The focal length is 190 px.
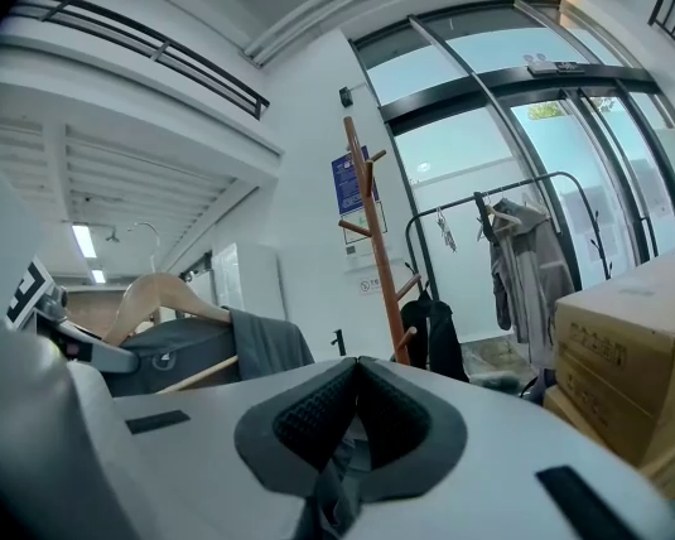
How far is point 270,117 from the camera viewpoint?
6.061 ft

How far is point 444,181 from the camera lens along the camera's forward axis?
4.159 feet

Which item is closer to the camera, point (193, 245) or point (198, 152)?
point (198, 152)

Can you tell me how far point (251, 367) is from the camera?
266mm

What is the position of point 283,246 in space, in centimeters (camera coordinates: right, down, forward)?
(-47.5, -20.0, 164.5)

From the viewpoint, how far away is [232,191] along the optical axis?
207.9 cm

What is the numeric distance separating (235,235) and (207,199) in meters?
0.791

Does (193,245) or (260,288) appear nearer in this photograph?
(260,288)

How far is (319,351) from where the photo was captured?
1453 millimetres

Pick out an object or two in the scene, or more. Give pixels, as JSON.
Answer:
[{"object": "hanger", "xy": [157, 298]}]

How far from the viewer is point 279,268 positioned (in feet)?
5.456

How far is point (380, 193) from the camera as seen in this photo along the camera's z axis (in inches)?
46.01

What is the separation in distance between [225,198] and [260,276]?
4.593 ft

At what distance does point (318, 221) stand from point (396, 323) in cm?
114.5

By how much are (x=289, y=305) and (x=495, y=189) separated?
5.439ft

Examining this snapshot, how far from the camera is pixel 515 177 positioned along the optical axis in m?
0.974

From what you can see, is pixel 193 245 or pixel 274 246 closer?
pixel 274 246

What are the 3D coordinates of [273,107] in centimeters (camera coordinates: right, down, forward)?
(-83.6, -194.6, 184.9)
